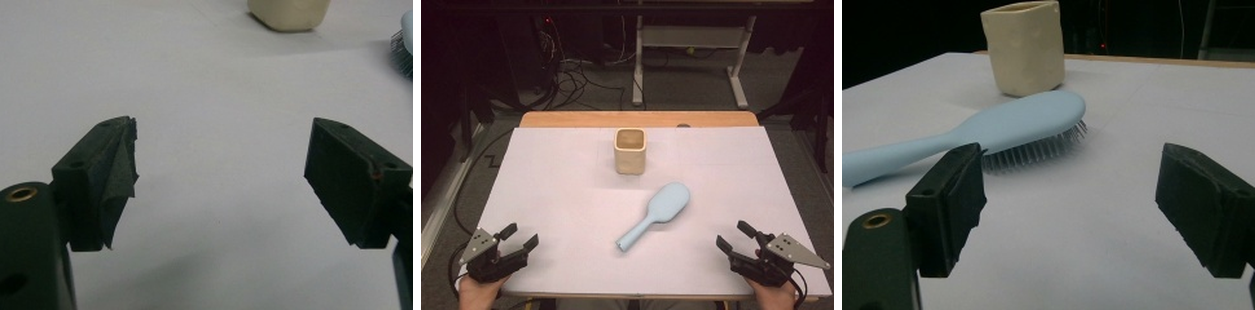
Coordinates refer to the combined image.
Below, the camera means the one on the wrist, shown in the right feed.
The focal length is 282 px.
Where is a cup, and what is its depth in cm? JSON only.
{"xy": [1024, 45], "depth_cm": 32.6}
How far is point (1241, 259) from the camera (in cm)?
7.3
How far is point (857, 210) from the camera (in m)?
0.220
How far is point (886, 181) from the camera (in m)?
0.250
